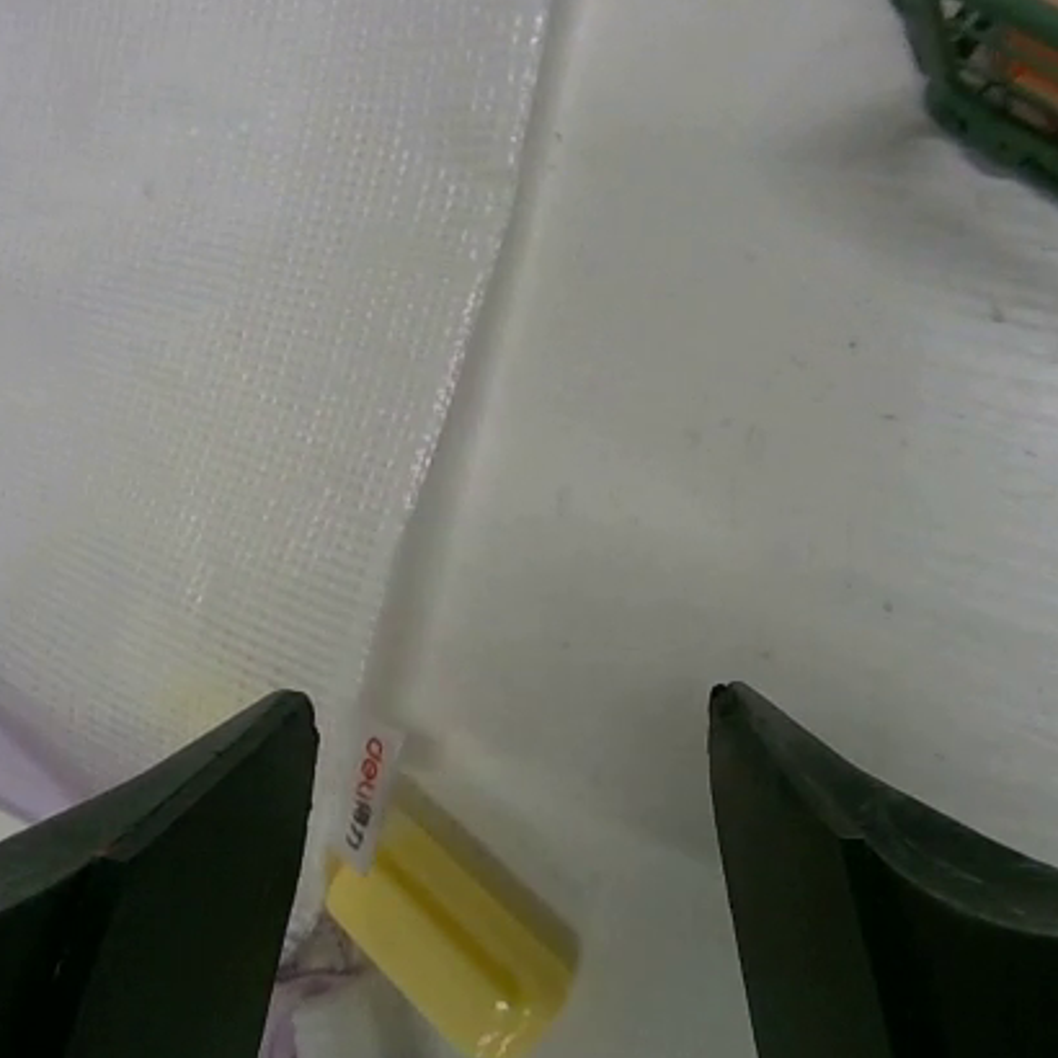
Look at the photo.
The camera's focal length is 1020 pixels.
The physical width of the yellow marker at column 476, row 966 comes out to 1 inch.
